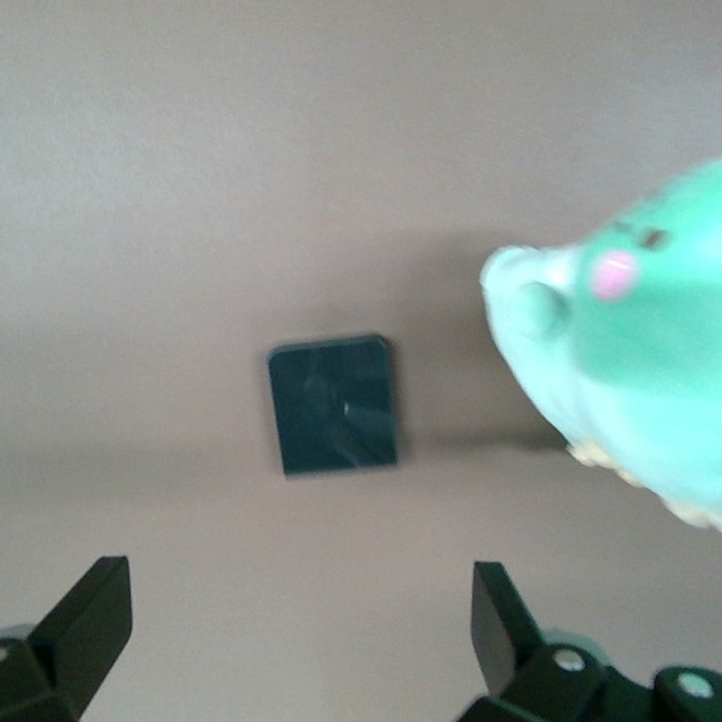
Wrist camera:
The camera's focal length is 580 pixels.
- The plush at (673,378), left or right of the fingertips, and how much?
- It comes to 11.6 centimeters right.
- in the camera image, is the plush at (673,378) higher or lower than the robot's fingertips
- The plush at (673,378) is higher in the camera image.
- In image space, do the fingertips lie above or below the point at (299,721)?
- The fingertips appear above the point at (299,721) in the camera image.
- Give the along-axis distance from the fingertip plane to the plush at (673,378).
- Around 2.6 centimeters to go.
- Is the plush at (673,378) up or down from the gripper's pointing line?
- Move the gripper up.
